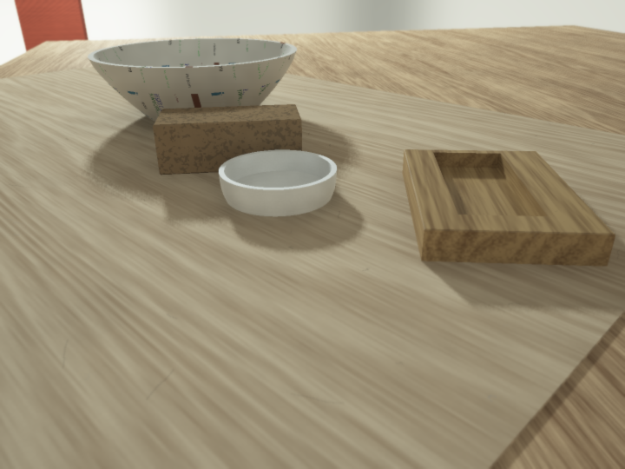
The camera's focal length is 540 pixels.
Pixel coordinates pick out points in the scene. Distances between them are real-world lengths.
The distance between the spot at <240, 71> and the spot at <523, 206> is 215 millimetres.
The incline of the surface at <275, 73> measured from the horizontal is 57 degrees.
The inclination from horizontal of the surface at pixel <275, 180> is 0 degrees.
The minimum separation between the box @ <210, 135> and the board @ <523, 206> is 60 millimetres.
